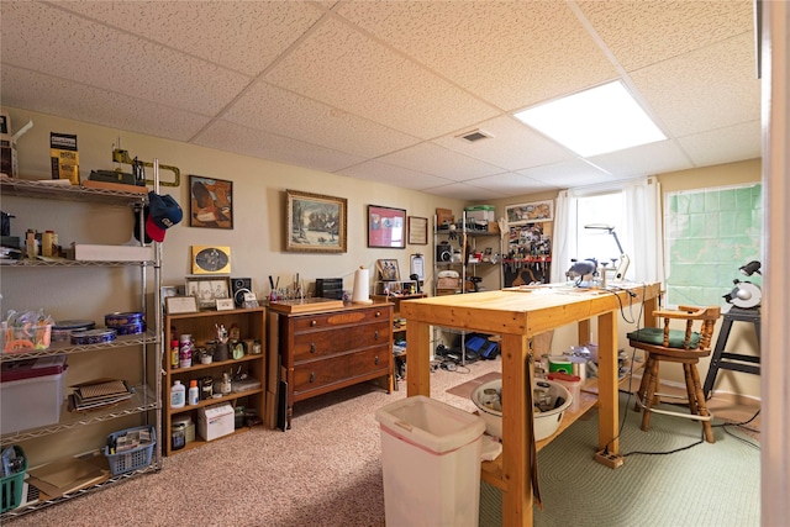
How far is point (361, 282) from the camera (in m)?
3.275
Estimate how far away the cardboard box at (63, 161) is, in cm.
189.1
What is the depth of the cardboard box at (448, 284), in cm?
440.6
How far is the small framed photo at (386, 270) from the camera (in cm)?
391.8
